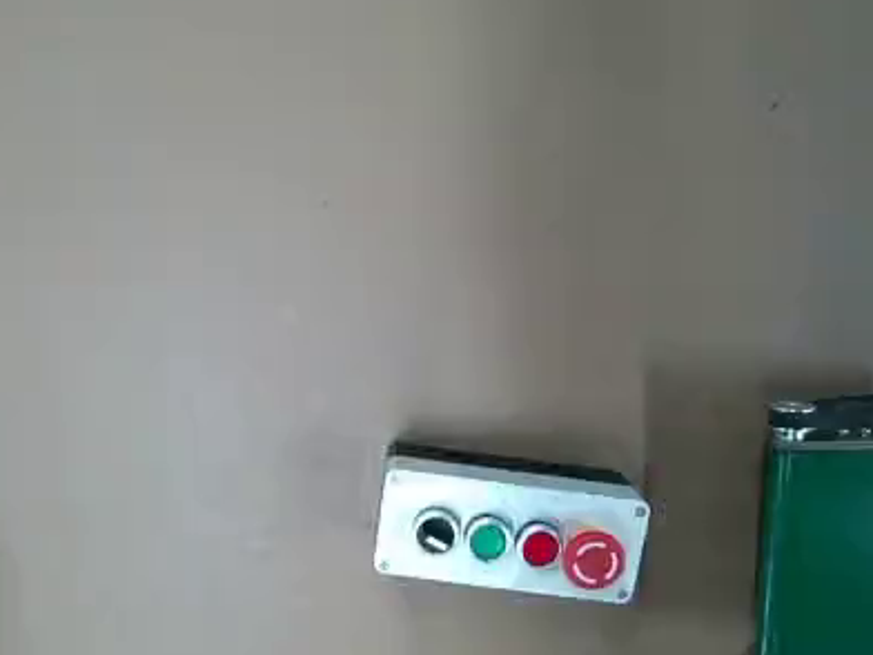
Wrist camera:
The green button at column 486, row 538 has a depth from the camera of 54.6 centimeters.
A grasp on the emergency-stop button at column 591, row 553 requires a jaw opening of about 3.8 centimeters.
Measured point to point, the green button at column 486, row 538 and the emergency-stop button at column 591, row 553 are 6.5 centimeters apart.
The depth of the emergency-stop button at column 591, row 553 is 53.8 centimeters.
